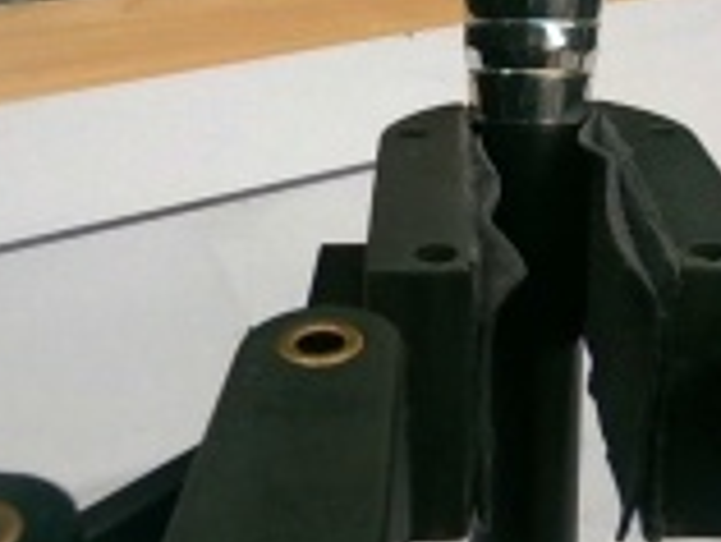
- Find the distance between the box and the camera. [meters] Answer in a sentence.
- I can't find the box in this picture.
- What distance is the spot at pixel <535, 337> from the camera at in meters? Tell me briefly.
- 0.095 meters or so.
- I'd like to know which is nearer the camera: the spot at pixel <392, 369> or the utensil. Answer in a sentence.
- The spot at pixel <392, 369> is in front.
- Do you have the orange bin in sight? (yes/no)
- no
